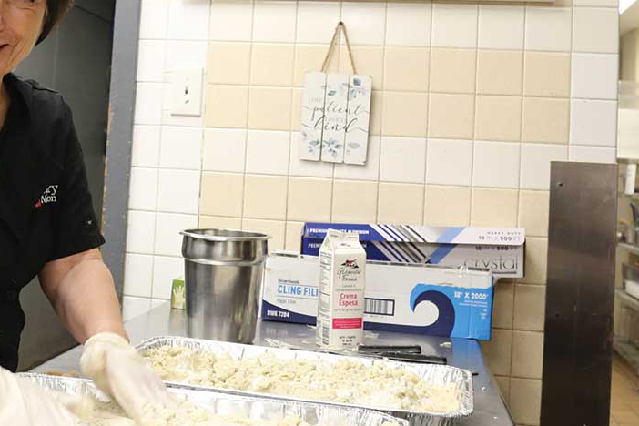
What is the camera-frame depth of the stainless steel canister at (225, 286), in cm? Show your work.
Edge pixels: (224, 229), (224, 341)
Physical span across the view: about 25.1 cm
Apparent span = 341 - 229 = 112 px
Focal length: about 780 px
Depth = focal length * physical span / apparent span = 780 * 25.1 / 112 = 174.8 cm
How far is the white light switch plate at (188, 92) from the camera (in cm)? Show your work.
Edge pixels: (186, 68), (186, 117)
Physical span across the view: about 14.9 cm
Apparent span = 117 - 68 = 49 px
Depth = focal length * physical span / apparent span = 780 * 14.9 / 49 = 237.2 cm
